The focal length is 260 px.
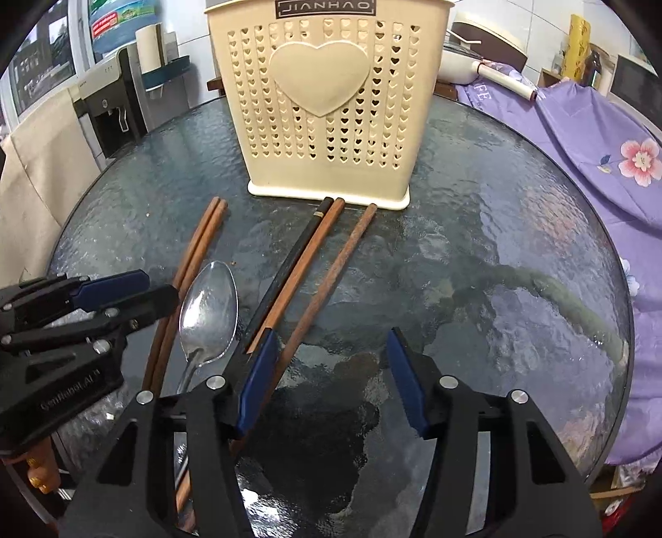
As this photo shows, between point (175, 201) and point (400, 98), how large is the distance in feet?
0.688

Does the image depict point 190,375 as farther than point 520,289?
No

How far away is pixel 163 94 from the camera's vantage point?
0.587 meters

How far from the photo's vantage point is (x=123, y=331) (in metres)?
0.080

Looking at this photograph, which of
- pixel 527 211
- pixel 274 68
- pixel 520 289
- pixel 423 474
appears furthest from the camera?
pixel 527 211

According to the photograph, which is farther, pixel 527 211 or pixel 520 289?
pixel 527 211

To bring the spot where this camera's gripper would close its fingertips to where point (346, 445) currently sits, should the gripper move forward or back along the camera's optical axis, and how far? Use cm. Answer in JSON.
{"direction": "back", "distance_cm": 3.1}

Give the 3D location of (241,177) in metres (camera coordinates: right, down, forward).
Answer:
(-0.085, -0.085, 0.221)

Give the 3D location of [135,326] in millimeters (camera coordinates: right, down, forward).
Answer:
(-91, 28, 91)

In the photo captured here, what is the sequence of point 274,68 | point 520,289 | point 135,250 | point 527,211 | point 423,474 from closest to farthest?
point 423,474 < point 274,68 < point 520,289 < point 135,250 < point 527,211

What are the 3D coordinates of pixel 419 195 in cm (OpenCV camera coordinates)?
(7.6, -6.1, 20.3)

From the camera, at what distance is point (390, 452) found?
9.5 cm

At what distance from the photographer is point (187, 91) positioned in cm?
70.2

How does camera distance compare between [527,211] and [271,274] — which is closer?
[271,274]

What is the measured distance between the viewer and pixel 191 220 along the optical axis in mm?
188

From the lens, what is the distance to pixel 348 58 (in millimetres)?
103

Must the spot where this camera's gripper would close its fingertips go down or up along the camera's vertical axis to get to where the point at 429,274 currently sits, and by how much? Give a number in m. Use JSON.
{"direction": "up", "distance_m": 0.032}

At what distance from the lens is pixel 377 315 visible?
0.139 meters

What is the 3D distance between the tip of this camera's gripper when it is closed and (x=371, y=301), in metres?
0.031

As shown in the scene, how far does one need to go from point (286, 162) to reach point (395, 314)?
13.0 cm

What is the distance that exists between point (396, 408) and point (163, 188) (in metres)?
0.284

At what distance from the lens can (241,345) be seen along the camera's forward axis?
12.3cm

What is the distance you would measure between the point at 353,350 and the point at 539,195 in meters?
0.291

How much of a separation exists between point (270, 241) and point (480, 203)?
0.186 meters

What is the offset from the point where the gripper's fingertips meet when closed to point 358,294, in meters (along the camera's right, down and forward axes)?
(0.015, -0.021, 0.017)

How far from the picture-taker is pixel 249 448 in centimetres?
9.5

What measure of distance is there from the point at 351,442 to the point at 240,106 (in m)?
0.205
